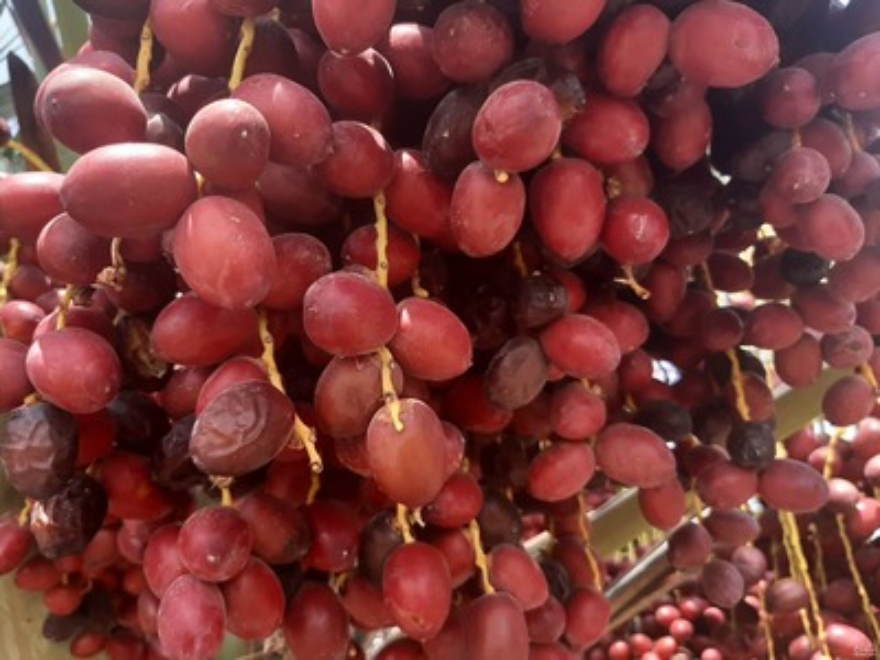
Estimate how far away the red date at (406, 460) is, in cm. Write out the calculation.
Edges: (409, 397), (410, 509)
True size ≈ 4.0 cm
Size in pixels = √((410 - 409)² + (509 - 397)²) = 112 px
Focal length ≈ 660 px
Depth = focal length · true size / size in pixels = 660 · 4.0 / 112 = 23.6 cm
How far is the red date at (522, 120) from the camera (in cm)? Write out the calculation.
Edges: (517, 80), (517, 173)
True size ≈ 3.2 cm
Size in pixels = 173 - 80 = 93 px
Depth = focal length · true size / size in pixels = 660 · 3.2 / 93 = 22.7 cm
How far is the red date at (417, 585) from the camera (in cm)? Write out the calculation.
Edges: (418, 540), (418, 640)
True size ≈ 4.3 cm
Size in pixels = 640 - 540 = 100 px
Depth = focal length · true size / size in pixels = 660 · 4.3 / 100 = 28.4 cm
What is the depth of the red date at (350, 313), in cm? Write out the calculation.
Edges: (302, 315), (397, 315)
True size ≈ 3.3 cm
Size in pixels = 397 - 302 = 95 px
Depth = focal length · true size / size in pixels = 660 · 3.3 / 95 = 22.9 cm
